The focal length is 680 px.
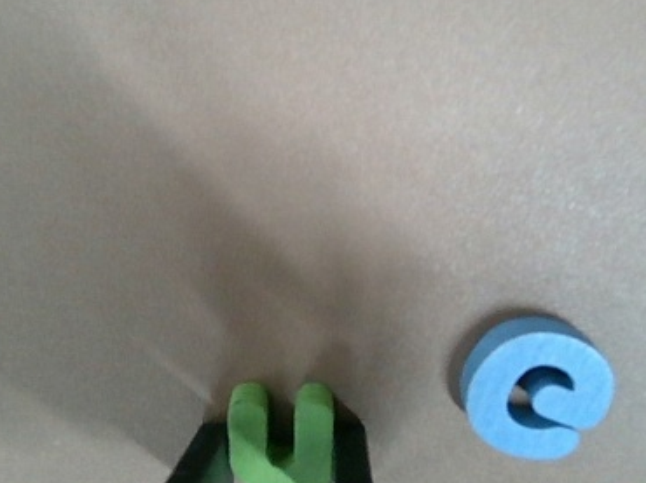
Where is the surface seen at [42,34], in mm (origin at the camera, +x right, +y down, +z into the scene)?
(-52, -39, 124)

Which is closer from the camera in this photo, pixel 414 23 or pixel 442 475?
pixel 414 23

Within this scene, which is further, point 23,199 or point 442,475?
point 442,475

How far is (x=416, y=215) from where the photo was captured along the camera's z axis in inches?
5.41

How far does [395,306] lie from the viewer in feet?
0.472

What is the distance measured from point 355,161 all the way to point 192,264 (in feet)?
0.130

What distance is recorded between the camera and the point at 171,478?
0.134m

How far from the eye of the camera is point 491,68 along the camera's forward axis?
128 millimetres

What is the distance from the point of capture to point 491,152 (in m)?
0.133

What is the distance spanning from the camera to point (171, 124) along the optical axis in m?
0.130

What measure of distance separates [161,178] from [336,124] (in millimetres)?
36

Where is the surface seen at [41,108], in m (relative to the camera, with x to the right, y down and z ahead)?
(-0.054, -0.026, 0.129)

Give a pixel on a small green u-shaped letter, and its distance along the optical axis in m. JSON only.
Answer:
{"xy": [313, 443], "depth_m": 0.145}

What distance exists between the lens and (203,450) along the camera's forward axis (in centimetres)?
14.5

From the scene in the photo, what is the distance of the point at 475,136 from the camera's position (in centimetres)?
13.2

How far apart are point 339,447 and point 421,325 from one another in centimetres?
3.2
